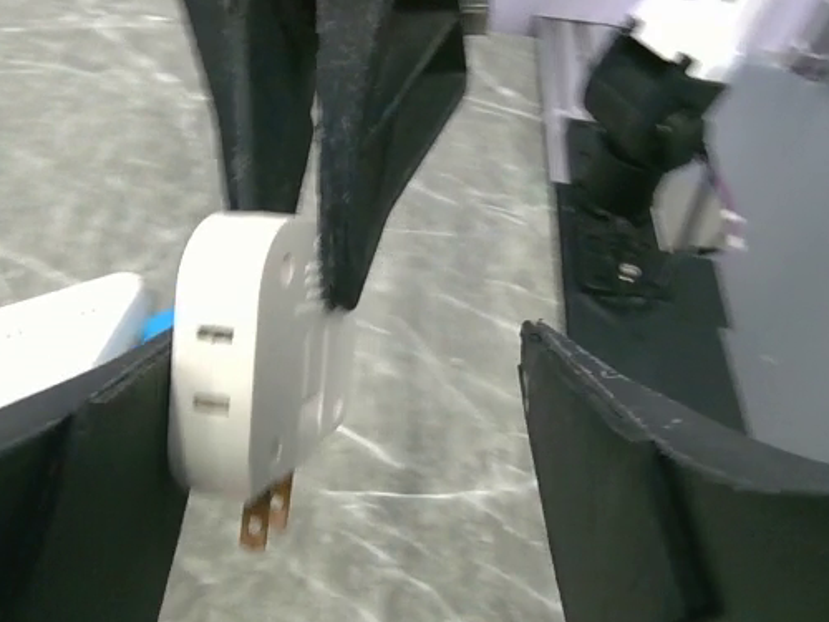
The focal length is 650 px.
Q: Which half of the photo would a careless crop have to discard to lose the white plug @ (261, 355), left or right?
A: left
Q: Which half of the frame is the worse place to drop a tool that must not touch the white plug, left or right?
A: left
